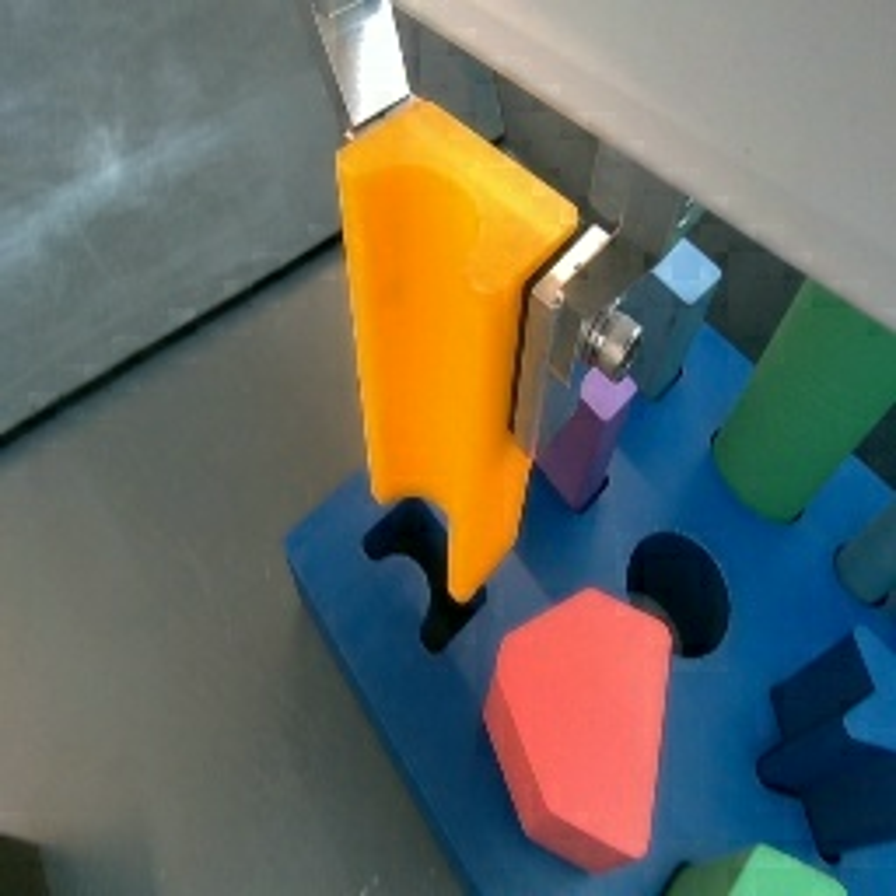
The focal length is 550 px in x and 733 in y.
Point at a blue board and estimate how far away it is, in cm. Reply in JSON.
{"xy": [789, 603], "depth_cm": 22.8}
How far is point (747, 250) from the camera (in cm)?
30.3
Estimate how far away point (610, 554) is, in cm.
23.6
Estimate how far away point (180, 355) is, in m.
0.34
